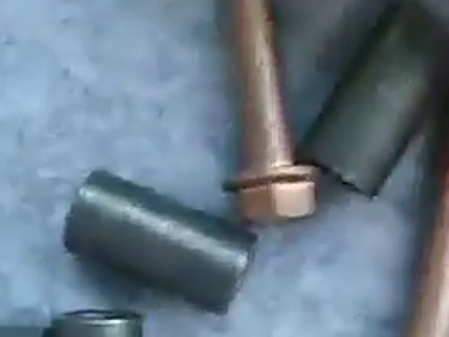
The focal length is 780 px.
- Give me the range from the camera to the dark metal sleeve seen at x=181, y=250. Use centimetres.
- 14.7 centimetres.
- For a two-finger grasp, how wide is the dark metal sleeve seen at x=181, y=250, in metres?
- 0.017 metres.
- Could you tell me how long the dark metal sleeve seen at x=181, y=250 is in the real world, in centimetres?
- 3.4 centimetres.
